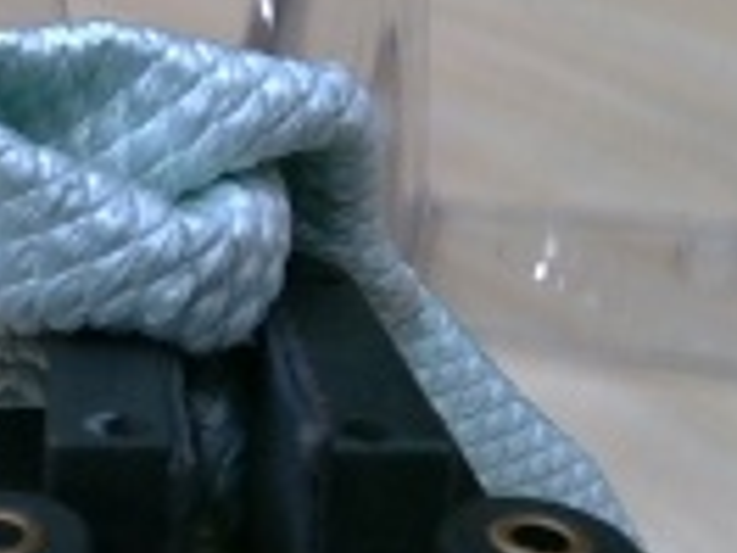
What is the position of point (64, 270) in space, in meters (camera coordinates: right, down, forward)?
(-0.022, 0.000, 0.085)

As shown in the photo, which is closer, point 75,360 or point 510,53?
point 75,360

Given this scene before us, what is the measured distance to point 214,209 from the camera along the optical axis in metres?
0.09

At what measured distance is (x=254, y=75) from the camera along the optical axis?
92 mm

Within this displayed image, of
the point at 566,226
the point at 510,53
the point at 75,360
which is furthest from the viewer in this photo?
the point at 510,53

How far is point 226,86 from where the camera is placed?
9.1 cm

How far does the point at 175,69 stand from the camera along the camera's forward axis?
0.09 meters

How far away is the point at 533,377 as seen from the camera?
0.830 ft

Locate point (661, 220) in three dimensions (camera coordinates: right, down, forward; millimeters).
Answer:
(62, -12, 288)

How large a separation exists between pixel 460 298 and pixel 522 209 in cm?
3.3

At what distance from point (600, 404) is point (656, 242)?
0.05m

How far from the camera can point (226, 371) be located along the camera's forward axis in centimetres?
9.2

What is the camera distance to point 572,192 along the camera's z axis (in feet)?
0.97

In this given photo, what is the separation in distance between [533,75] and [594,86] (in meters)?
0.02

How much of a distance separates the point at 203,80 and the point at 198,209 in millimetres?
10

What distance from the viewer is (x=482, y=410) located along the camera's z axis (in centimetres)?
11.2

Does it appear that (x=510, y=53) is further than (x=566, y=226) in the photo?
Yes

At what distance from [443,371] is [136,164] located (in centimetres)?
3.6

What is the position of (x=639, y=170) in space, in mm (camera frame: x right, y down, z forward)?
(59, -24, 300)

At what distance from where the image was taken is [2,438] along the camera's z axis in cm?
8.4

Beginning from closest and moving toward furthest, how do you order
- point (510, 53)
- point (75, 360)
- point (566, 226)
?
point (75, 360) < point (566, 226) < point (510, 53)
